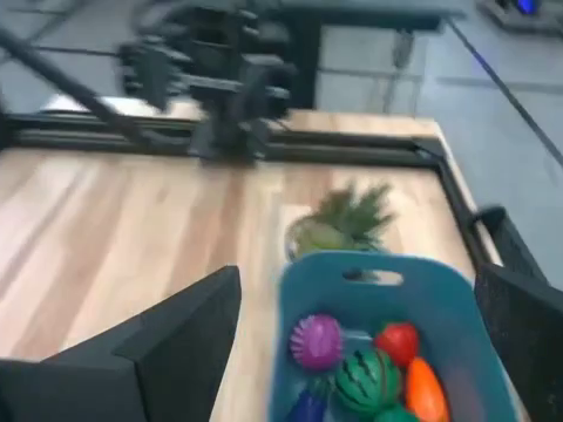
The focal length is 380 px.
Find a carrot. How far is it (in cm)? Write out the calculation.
Location: (424, 387)
Edge pixels: (405, 392), (441, 387)
Span in the image = sqrt((441 - 405)^2 + (392 - 387)^2) = 36 px
Actual span ≈ 3.5 cm
Depth = focal length * actual span / span in the image = 380 * 3.5 / 36 = 36.9 cm
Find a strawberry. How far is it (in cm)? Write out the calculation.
Location: (398, 344)
Edge pixels: (385, 327), (415, 356)
Span in the image = sqrt((415 - 385)^2 + (356 - 327)^2) = 42 px
Actual span ≈ 4.2 cm
Depth = focal length * actual span / span in the image = 380 * 4.2 / 42 = 38.0 cm
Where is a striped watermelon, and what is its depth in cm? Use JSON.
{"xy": [365, 378], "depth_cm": 34.6}
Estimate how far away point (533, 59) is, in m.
3.43
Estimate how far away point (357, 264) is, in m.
0.37
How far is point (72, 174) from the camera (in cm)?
58.1
